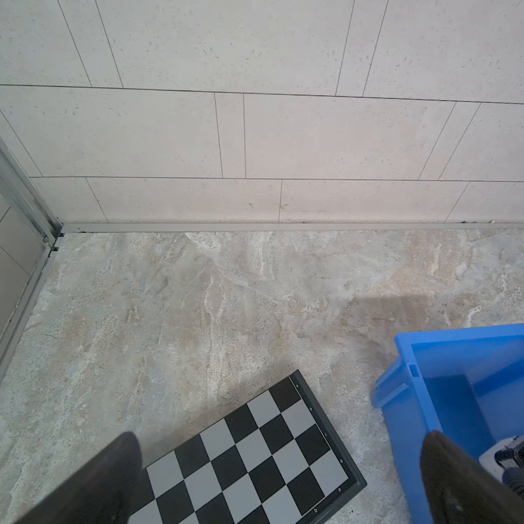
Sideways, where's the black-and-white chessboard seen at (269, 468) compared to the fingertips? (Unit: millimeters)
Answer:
left: 16 mm
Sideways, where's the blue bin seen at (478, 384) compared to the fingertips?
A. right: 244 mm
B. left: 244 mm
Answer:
A
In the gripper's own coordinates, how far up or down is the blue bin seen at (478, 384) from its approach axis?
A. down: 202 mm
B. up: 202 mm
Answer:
A
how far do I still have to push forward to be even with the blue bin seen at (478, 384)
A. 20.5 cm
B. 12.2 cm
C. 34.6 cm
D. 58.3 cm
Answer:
A
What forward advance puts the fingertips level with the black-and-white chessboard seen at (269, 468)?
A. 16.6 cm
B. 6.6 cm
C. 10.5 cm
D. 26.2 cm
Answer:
C
